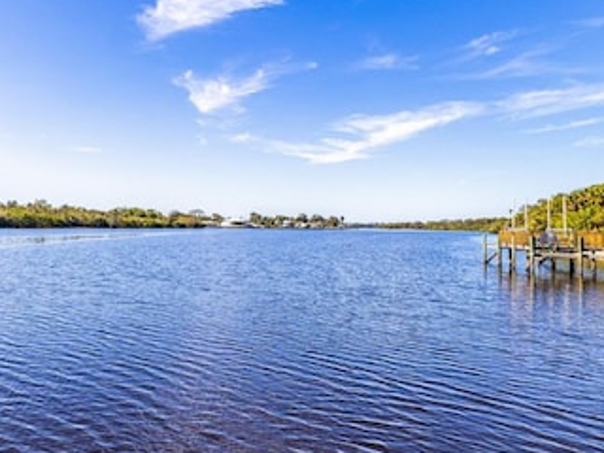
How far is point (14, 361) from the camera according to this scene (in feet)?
58.5

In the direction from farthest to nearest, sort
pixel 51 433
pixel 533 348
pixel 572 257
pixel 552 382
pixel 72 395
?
1. pixel 572 257
2. pixel 533 348
3. pixel 552 382
4. pixel 72 395
5. pixel 51 433

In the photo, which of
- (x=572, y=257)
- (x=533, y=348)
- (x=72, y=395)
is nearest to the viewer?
(x=72, y=395)

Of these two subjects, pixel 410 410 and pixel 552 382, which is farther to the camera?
pixel 552 382

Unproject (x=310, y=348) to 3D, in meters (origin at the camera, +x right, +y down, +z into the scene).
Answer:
(0.22, 4.64, 21.50)

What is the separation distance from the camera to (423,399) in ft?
51.9

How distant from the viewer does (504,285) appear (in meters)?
45.0

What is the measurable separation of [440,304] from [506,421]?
19.9 m

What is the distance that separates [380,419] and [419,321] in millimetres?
14153

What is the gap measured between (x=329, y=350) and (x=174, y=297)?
49.6ft

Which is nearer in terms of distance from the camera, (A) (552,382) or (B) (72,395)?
(B) (72,395)

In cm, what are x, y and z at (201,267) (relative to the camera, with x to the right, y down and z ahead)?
(-1068, 415, 5644)

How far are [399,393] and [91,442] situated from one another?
28.0ft

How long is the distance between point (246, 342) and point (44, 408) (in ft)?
30.7

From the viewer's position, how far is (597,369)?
1958 centimetres

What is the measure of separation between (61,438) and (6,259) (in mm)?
54120

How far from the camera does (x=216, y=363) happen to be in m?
18.6

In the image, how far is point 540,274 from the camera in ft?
176

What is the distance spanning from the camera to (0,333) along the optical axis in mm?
22058

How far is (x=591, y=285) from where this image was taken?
44740mm

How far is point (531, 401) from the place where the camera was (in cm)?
1589

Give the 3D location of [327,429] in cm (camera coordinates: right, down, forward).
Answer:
(53, 474, 1332)
